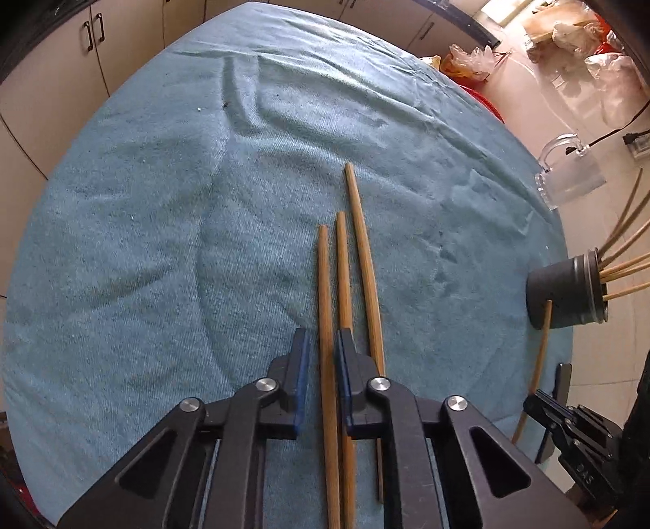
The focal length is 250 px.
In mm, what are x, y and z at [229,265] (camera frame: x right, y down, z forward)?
(-49, -3, 125)

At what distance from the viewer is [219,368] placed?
0.112m

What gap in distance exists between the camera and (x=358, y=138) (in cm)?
17.6

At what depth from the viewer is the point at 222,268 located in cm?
12.3

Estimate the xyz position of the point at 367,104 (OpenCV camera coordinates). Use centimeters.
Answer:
(4.1, -15.5, 19.3)

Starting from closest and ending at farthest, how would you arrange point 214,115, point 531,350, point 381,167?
1. point 214,115
2. point 381,167
3. point 531,350

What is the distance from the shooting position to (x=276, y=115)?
15.7 centimetres

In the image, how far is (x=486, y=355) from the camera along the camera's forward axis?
0.570 feet

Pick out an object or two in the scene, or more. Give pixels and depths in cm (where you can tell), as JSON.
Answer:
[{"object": "clear glass mug", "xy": [569, 175]}, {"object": "blue towel", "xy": [163, 244], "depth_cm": 11.4}, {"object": "holder", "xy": [565, 293]}]

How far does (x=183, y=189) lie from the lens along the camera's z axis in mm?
124

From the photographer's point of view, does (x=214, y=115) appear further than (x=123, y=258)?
Yes

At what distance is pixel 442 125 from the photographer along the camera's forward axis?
0.741 feet

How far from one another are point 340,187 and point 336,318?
8.4cm

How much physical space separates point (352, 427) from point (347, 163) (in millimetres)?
155

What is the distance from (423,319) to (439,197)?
106mm

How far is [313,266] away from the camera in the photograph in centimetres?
14.0

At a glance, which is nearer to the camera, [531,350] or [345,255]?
[345,255]

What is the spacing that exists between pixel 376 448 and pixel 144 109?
0.947 feet
